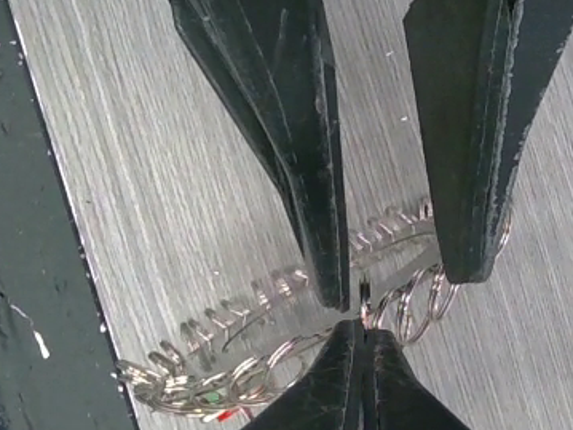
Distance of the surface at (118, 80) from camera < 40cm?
yes

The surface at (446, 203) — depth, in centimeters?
13.8

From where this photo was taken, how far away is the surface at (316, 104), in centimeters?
10.7

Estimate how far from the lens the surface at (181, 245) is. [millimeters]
319

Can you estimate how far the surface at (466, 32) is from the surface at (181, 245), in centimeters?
22.8

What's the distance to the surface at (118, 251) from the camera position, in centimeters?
31.8

